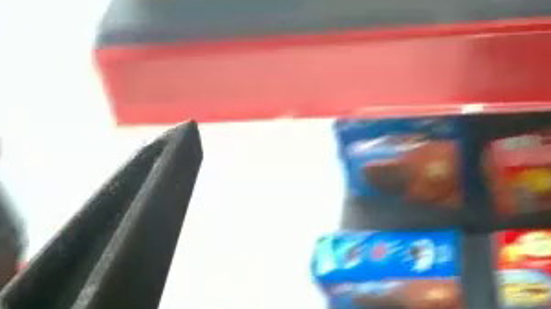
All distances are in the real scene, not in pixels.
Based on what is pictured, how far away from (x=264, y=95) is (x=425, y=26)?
2.98 inches

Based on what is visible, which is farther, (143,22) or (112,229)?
(143,22)

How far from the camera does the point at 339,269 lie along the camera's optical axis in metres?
0.532

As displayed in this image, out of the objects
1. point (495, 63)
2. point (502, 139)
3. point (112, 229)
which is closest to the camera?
point (112, 229)

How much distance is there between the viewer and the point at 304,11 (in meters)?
0.246

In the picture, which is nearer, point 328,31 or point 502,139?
point 328,31

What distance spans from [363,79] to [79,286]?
170mm

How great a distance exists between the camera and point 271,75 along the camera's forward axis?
25.6 cm

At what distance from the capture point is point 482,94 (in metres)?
0.230

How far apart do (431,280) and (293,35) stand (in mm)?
329

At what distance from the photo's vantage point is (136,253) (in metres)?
0.100

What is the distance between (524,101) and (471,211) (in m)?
0.393

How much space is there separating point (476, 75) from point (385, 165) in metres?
0.379

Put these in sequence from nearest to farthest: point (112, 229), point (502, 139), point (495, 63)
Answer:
point (112, 229) < point (495, 63) < point (502, 139)

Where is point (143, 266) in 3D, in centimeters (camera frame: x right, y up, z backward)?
(-2.1, -1.8, -10.3)

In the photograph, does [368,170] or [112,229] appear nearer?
[112,229]

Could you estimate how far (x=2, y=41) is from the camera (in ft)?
6.120

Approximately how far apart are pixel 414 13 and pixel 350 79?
0.037 meters

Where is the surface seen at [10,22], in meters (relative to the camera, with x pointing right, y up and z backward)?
(-0.743, 0.375, -1.905)

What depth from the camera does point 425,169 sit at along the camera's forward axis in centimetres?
58.5

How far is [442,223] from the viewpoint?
60.2cm

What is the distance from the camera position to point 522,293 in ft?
1.686

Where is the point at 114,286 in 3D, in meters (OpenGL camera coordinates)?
(-0.023, -0.019, -0.093)
